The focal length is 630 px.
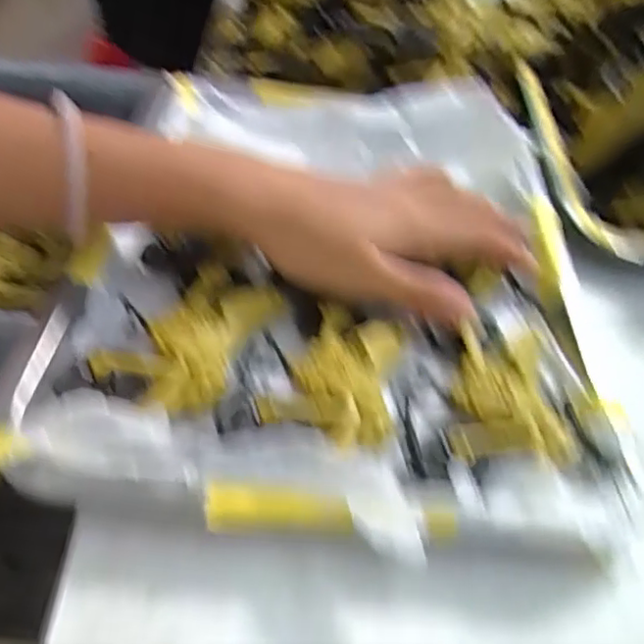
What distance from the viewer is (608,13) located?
52.2cm

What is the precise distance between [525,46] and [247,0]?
26.9 centimetres

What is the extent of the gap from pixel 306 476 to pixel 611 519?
118 mm

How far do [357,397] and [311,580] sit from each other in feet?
0.24

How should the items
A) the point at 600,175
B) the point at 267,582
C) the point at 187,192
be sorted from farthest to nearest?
1. the point at 600,175
2. the point at 187,192
3. the point at 267,582

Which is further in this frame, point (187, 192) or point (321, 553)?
point (187, 192)

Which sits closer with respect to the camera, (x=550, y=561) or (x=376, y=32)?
(x=550, y=561)

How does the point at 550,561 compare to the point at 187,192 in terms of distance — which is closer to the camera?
the point at 550,561

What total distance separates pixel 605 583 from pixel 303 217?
0.19 metres

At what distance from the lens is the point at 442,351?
301 mm

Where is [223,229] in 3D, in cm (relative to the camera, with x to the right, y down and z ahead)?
(-4.7, -4.4, 30.9)

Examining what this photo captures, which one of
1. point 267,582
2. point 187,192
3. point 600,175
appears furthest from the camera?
point 600,175

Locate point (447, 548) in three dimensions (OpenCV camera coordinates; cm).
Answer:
(4.6, 8.3, 22.6)

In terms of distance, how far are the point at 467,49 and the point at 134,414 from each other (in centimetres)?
35.7

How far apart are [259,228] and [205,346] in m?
0.06

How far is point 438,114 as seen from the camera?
1.369ft

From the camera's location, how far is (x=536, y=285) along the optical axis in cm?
33.8

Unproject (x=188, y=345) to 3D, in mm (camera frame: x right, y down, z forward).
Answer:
(-58, 11, 275)

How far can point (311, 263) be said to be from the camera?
0.30 metres

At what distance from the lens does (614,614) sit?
22.3 cm

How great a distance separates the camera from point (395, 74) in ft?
1.58

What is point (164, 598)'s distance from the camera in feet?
0.71

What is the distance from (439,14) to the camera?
1.530 ft
